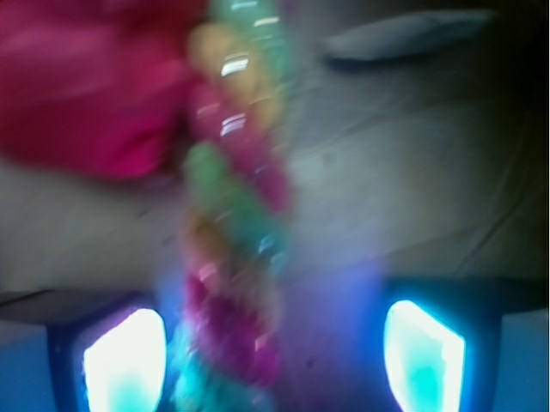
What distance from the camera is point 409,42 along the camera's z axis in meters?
0.065

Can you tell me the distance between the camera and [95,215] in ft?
0.199

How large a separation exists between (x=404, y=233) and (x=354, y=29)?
50mm

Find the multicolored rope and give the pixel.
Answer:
[232, 258]

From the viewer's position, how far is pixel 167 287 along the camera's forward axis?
0.063 m

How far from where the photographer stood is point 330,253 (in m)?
0.066

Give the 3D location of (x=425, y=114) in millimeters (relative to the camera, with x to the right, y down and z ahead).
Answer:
(40, -23, 66)

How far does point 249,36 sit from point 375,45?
0.030 m

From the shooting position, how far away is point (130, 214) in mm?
62

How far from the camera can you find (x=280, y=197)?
0.207 feet

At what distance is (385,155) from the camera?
6.6cm

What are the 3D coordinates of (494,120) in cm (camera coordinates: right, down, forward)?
(5.8, -2.2, 6.5)

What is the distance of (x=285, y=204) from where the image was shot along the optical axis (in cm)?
6.4

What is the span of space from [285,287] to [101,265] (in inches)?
1.63

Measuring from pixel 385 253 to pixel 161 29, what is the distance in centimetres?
6.9
